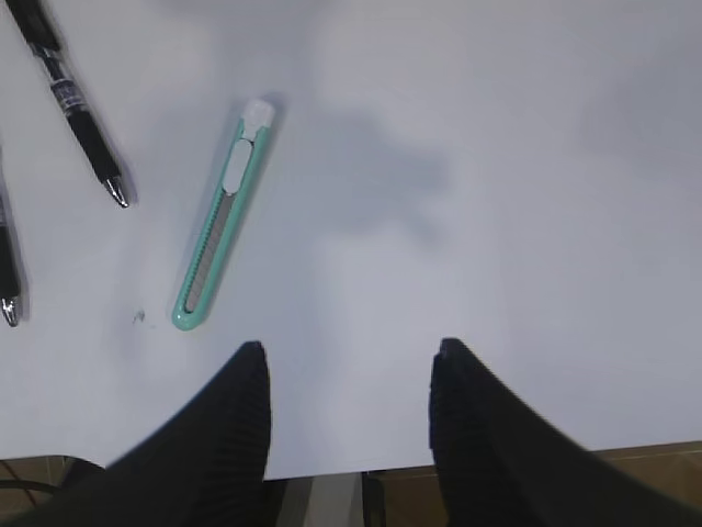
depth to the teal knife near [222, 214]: 11 inches.
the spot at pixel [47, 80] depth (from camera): 11 inches.
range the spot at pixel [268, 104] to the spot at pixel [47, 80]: 5 inches.
